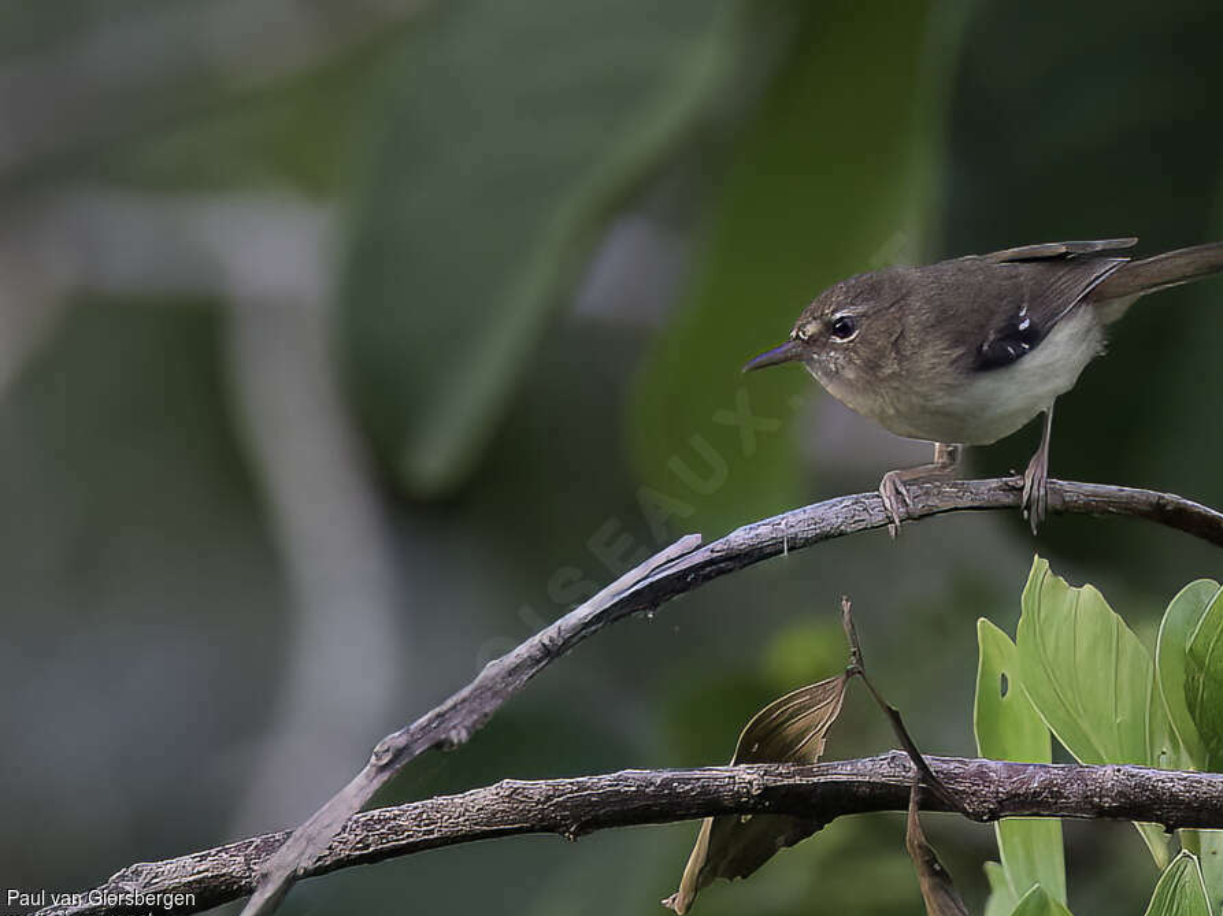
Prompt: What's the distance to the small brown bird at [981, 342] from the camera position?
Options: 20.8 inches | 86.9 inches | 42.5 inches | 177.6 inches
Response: 20.8 inches

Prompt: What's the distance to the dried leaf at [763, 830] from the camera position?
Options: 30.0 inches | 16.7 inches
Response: 16.7 inches

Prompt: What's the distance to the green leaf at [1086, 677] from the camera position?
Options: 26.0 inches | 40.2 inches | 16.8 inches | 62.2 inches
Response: 16.8 inches

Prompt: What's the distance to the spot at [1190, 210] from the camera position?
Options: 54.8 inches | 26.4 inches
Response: 26.4 inches

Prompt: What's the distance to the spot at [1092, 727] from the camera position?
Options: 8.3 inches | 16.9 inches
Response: 16.9 inches

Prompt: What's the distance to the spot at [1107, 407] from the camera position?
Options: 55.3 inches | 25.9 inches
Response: 25.9 inches

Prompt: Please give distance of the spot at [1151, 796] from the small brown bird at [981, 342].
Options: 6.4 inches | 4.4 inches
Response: 6.4 inches

